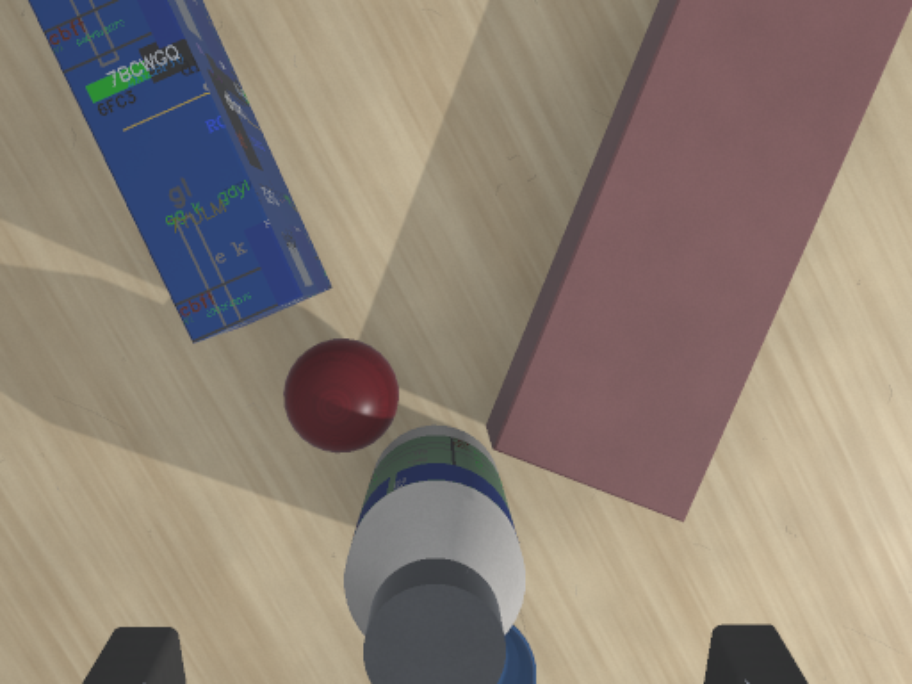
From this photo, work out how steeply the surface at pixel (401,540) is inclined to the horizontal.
65°.
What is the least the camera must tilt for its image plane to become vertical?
83°.
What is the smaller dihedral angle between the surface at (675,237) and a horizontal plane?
0°.
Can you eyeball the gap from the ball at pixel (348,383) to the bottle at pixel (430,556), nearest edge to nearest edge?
0.7 centimeters.
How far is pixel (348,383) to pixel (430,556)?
7.0 centimeters.
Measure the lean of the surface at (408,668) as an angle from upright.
90°.
